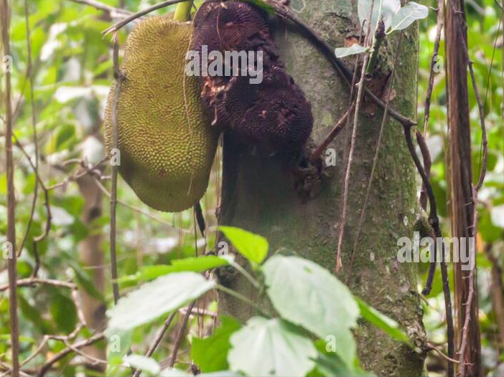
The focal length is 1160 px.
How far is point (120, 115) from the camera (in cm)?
226.3
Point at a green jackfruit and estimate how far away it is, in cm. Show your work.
Position in the image: (161, 117)
Endpoints: (150, 18), (171, 211)
Size in pixels = √((171 − 150)² + (211 − 18)²) = 194 px
Actual size ≈ 37.3 cm
Depth = focal length × actual size / size in pixels = 1160 × 37.3 / 194 = 223.0 cm
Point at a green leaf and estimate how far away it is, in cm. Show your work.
Position in the image: (156, 300)
Endpoints: (108, 325), (209, 279)
Size in pixels = √((209 − 108)² + (325 − 279)²) = 111 px
Actual size ≈ 14.5 cm
Depth = focal length × actual size / size in pixels = 1160 × 14.5 / 111 = 151.5 cm
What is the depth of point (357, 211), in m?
2.005
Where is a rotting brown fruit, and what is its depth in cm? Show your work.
Position in the image: (243, 98)
Endpoints: (210, 1), (290, 155)
Size in pixels = √((290 − 210)² + (155 − 1)²) = 174 px
Actual size ≈ 30.1 cm
Depth = focal length × actual size / size in pixels = 1160 × 30.1 / 174 = 200.7 cm
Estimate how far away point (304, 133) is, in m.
1.973
